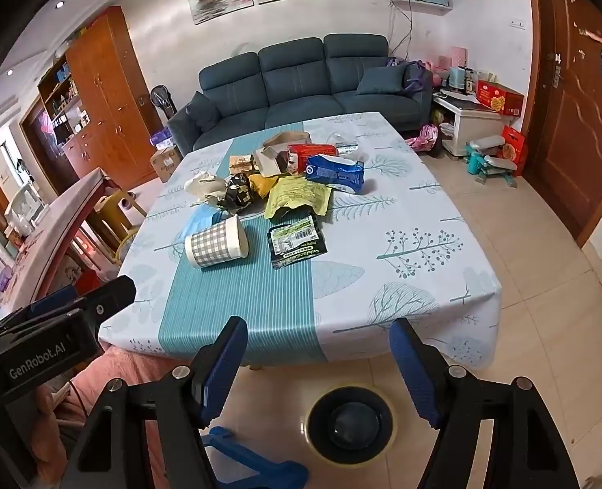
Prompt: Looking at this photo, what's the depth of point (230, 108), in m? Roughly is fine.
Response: Approximately 2.02 m.

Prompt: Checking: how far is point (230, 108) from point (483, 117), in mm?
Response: Approximately 2201 mm.

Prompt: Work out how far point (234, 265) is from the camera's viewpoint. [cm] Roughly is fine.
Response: Approximately 38 cm.

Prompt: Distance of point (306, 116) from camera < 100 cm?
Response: Nope.

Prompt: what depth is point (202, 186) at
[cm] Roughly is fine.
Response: Approximately 49 cm.

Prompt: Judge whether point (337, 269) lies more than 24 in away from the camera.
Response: Nope.

